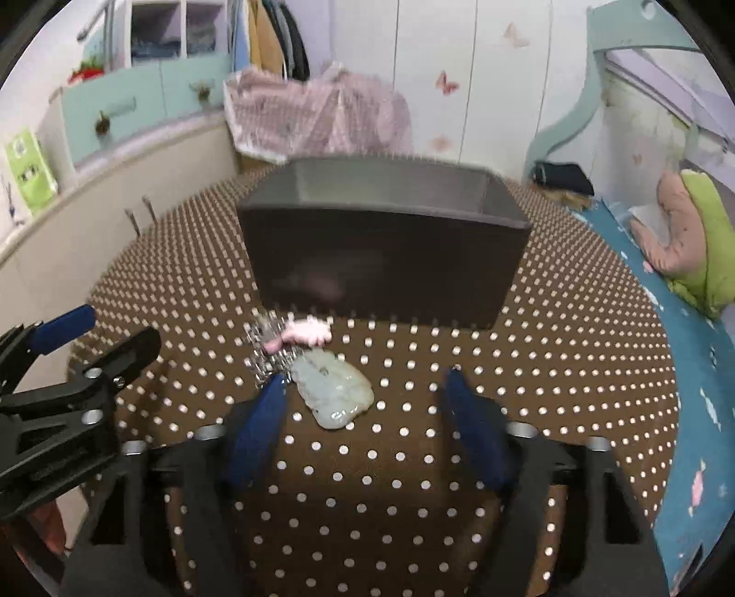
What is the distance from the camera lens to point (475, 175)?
0.168 meters

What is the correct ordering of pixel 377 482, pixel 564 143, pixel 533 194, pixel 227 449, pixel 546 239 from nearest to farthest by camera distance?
1. pixel 227 449
2. pixel 377 482
3. pixel 546 239
4. pixel 533 194
5. pixel 564 143

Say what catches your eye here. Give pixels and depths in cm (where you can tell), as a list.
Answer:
- dark brown open box (386, 257): 13.1 cm
- silver chain (271, 354)
- pale green jade pendant (333, 391): 12.2 cm
- blue sheet (689, 413)
- pink charm (306, 334): 14.4 cm

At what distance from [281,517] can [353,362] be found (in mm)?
83

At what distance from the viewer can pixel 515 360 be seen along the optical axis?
0.139m

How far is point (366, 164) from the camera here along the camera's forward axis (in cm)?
17.5

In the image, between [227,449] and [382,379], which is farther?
[382,379]

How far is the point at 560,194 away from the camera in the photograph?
1.044 m

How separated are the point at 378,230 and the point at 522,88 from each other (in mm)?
1610

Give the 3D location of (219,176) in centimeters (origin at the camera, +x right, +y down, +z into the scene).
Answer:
(-52.3, -47.5, 87.1)

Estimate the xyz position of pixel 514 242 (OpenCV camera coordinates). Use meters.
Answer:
(0.070, -0.029, 0.115)

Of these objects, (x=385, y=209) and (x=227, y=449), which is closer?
(x=227, y=449)

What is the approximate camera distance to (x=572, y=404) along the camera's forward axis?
0.115 meters

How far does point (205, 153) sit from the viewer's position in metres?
0.766

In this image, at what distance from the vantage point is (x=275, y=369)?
0.442 feet

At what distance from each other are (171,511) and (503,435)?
136mm

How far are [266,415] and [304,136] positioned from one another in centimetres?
90.2

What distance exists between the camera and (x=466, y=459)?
0.103 m
